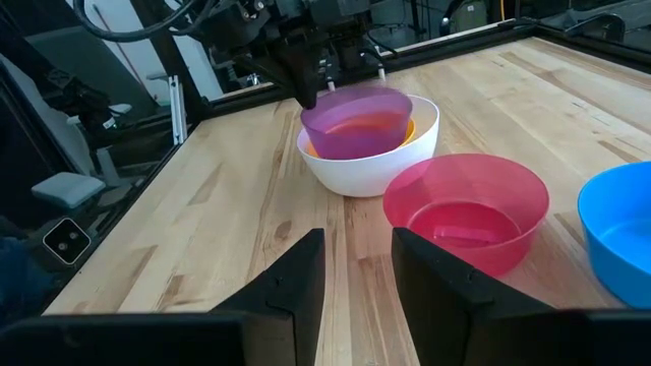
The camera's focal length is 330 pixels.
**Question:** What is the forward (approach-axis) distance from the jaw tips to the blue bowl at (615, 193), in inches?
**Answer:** 4.8

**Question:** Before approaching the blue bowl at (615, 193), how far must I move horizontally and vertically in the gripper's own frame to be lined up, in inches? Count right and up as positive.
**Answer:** (+7.6, -1.3)

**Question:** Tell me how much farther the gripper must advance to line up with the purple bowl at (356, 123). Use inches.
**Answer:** 11.7

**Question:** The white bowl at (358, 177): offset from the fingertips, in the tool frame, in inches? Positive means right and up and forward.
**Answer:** (+0.6, -2.0, +8.2)

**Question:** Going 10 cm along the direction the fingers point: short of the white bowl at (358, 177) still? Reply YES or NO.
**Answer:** YES

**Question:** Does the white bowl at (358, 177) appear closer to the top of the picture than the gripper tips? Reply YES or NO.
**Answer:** YES

